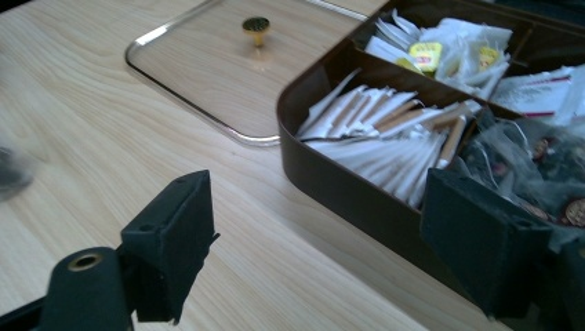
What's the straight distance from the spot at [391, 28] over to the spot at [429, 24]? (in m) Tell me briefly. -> Close to 0.058 m.
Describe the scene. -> A dark brown box with compartments sits on a light table, holding white paper packets and other small wrapped items. A clear lid with a gold-coloured knob lies beside it. Two black gripper fingers reach in from the bottom of the view.
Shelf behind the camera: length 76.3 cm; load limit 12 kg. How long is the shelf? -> The shelf is 76.3 cm long.
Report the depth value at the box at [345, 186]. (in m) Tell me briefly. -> Approximately 0.197 m.
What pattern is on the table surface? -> Light wood grain
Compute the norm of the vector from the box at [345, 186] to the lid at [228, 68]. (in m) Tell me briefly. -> About 0.221 m apart.
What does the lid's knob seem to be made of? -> Gold-coloured metal
